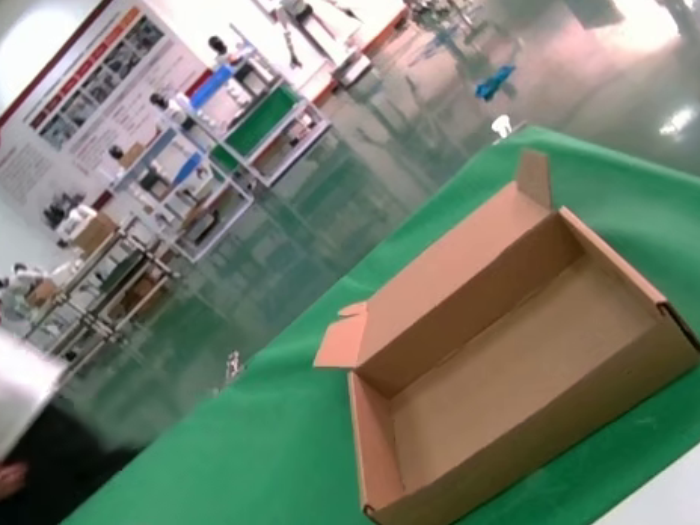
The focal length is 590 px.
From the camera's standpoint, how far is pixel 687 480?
1.076ft

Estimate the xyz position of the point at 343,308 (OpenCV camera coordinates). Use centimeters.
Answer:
(-1.0, 6.7, 85.8)

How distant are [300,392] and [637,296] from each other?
45.8 centimetres

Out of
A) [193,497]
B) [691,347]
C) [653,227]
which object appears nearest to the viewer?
[691,347]

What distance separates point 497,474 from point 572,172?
38.5 centimetres

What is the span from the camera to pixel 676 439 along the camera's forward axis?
0.351 m

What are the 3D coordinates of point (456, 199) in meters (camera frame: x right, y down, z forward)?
(0.148, -0.086, 0.836)

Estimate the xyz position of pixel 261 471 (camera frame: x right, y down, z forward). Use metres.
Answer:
(-0.104, 0.247, 0.683)

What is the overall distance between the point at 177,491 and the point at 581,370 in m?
0.597

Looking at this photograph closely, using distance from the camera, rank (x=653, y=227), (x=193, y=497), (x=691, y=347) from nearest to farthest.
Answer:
1. (x=691, y=347)
2. (x=653, y=227)
3. (x=193, y=497)

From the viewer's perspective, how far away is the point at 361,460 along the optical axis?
0.459 m

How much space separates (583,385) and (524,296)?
0.191m

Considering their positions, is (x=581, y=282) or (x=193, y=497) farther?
(x=193, y=497)

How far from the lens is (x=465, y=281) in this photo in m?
0.549

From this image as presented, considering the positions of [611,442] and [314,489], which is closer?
[611,442]

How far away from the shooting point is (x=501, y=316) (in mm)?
561

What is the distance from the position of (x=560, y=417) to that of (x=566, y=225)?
0.658 ft

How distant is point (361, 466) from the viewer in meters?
0.452

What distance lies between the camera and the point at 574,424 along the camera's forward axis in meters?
0.385

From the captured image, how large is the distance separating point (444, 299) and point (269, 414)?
348 millimetres

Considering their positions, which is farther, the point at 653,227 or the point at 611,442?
the point at 653,227

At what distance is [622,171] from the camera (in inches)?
23.30

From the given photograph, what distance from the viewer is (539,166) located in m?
0.556
